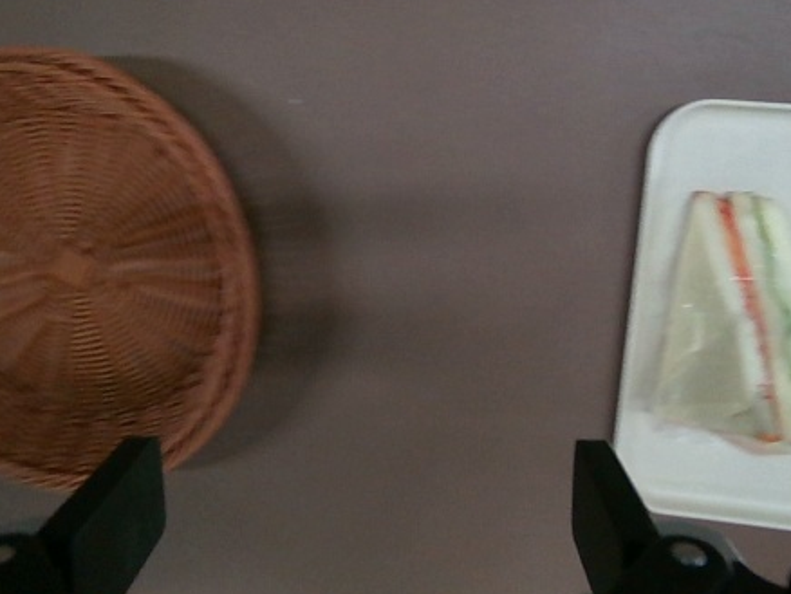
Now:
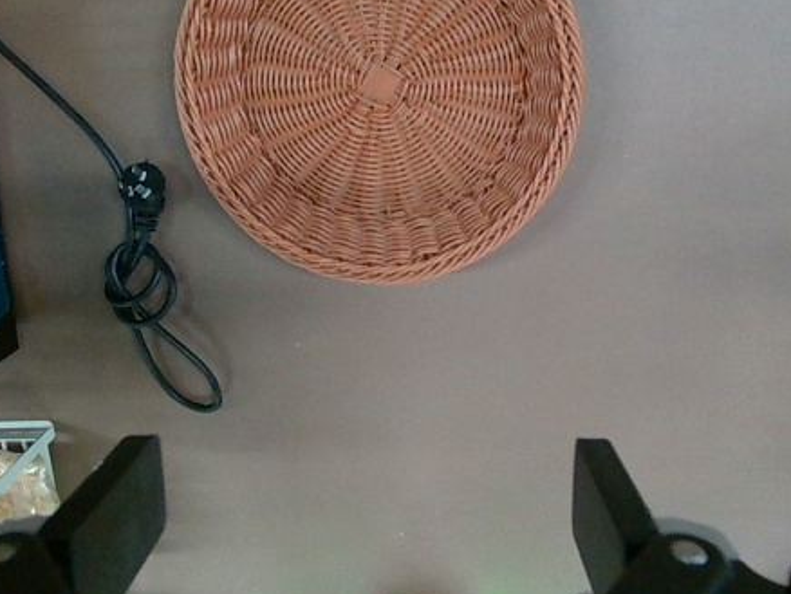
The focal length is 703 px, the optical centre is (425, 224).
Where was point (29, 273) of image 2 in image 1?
out of view
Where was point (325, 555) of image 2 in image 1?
out of view
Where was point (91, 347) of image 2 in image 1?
out of view
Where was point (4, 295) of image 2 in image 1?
out of view
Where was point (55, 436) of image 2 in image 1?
out of view
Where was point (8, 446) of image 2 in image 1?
out of view
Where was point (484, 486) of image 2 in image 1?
out of view
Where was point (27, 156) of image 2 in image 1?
out of view
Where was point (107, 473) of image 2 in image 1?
on the gripper
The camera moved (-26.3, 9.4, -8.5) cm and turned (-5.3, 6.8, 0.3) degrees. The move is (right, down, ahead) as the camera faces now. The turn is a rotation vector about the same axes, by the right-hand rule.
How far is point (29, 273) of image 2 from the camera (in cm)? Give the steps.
Match in image 1: out of view, so can't triangulate
Estimated depth ~ 60.5 cm
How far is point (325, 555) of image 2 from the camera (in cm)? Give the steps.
Match in image 1: out of view, so can't triangulate
Estimated depth ~ 67.0 cm
